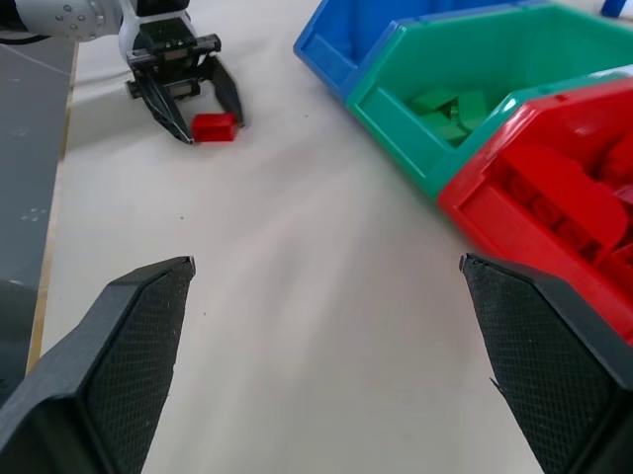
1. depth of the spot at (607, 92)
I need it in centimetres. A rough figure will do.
20 cm
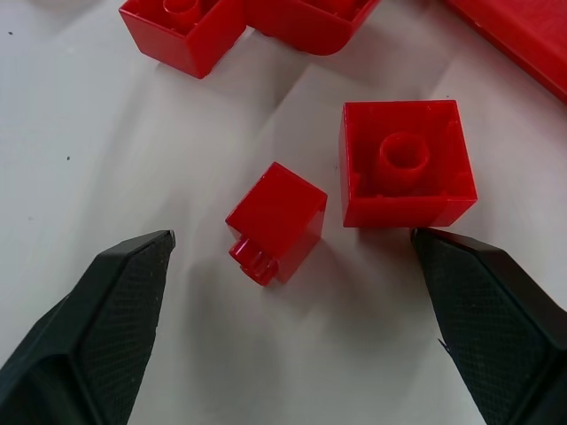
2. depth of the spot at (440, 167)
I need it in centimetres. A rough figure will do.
10 cm
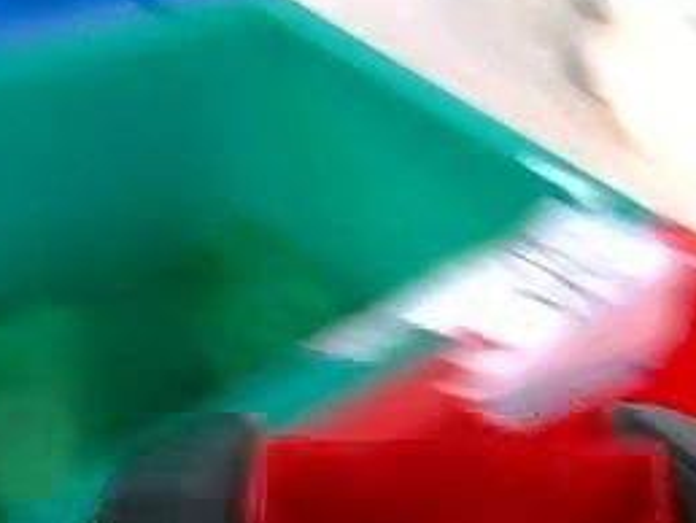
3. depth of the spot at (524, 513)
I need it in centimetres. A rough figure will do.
7 cm
